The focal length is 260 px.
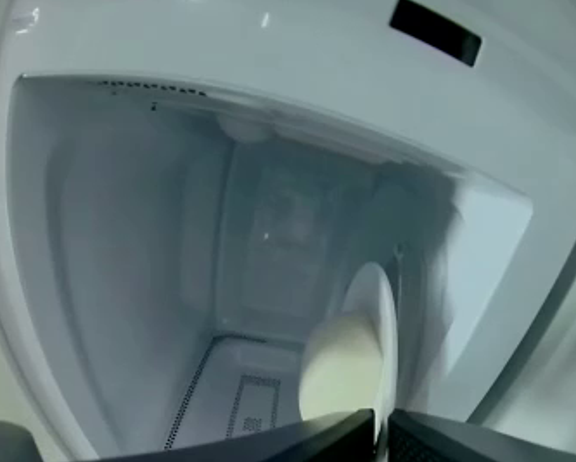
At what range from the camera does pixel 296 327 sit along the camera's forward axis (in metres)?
0.382

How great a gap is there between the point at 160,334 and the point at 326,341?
21.4cm

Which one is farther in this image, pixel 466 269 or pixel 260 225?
pixel 260 225

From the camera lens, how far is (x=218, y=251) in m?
0.361

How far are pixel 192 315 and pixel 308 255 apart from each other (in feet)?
0.554

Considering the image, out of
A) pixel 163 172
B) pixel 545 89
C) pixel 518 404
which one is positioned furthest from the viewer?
pixel 163 172

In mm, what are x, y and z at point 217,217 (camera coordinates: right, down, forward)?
(-88, -18, 347)

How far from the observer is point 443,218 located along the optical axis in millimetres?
118

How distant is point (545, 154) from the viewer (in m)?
0.056

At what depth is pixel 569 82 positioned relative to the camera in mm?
48

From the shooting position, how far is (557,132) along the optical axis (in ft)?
0.174

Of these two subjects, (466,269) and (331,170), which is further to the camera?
(331,170)

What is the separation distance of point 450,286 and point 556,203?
5.8 centimetres

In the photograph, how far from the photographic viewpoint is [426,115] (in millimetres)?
61

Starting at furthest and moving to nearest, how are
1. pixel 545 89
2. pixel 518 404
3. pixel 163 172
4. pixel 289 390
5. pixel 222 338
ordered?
pixel 222 338 > pixel 289 390 > pixel 163 172 > pixel 518 404 > pixel 545 89

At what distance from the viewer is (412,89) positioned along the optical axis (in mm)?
60

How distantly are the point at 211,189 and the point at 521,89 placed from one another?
12.50 inches

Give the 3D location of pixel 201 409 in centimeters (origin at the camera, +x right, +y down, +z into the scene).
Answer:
(-11.2, 19.1, 26.8)

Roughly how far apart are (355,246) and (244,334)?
0.219 m

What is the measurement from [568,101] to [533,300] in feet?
0.248

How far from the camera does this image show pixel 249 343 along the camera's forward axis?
1.243ft

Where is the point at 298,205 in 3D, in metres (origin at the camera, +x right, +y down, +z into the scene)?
(0.012, -0.033, 0.342)
